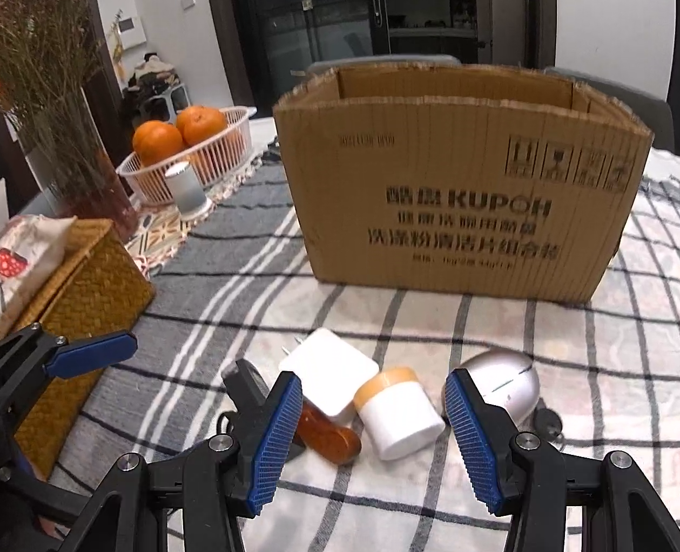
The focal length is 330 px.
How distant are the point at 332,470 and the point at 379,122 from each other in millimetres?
199

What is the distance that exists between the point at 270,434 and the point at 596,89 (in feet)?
2.73

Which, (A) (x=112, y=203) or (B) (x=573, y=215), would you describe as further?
(A) (x=112, y=203)

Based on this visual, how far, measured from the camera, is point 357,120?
169 millimetres

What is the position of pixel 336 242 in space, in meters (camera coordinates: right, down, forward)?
(-0.002, -0.025, 0.242)

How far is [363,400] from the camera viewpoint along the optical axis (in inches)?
6.72

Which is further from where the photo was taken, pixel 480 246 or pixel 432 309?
pixel 432 309

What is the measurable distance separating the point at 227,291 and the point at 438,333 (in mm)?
193

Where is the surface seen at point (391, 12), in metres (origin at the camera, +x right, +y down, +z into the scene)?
(0.449, -2.779, 2.658)

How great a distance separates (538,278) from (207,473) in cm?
23.3

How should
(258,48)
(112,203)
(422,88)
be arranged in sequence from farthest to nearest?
(258,48) > (112,203) > (422,88)

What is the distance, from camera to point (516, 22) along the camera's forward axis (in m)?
1.03

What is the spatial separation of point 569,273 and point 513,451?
0.19 metres

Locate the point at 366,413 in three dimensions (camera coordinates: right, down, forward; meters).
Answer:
(0.013, 0.073, 0.166)

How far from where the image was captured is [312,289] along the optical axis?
283 millimetres

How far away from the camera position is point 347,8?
1229mm

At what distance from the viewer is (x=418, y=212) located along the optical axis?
203 millimetres

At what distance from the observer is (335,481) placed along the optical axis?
167 millimetres

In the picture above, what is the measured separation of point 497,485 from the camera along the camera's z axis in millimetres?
55

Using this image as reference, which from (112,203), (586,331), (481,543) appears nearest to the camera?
(481,543)

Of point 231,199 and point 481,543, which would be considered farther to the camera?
point 231,199

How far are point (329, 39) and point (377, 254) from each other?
1591mm

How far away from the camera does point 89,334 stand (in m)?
0.24
